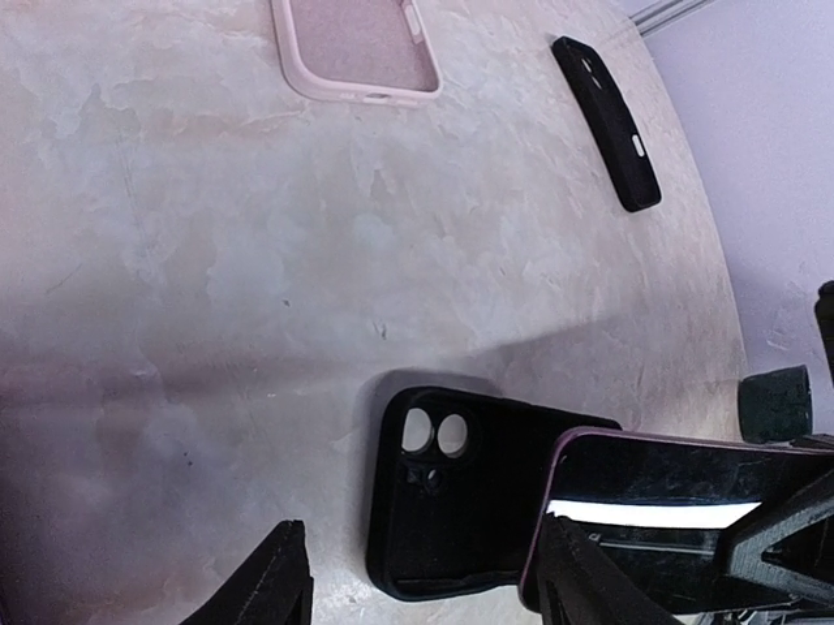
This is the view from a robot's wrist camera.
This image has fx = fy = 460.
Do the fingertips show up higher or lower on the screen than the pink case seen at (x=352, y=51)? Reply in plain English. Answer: In the shot, the fingertips appear lower than the pink case seen at (x=352, y=51).
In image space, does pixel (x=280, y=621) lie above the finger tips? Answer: No.
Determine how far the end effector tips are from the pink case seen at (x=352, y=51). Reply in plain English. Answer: Straight-line range from the fingertips to the pink case seen at (x=352, y=51): 0.186 m.
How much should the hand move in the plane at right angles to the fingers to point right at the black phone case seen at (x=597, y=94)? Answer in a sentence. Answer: In the wrist camera view, aligning the jaws with the black phone case seen at (x=597, y=94) takes a move of 0.144 m to the right and 0.103 m up.
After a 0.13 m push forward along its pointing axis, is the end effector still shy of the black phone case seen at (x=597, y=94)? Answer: Yes
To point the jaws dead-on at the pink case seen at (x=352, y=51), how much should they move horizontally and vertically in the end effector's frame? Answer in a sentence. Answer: The in-plane displacement from the gripper axis to the pink case seen at (x=352, y=51) amounts to 0.029 m to the left and 0.112 m up.
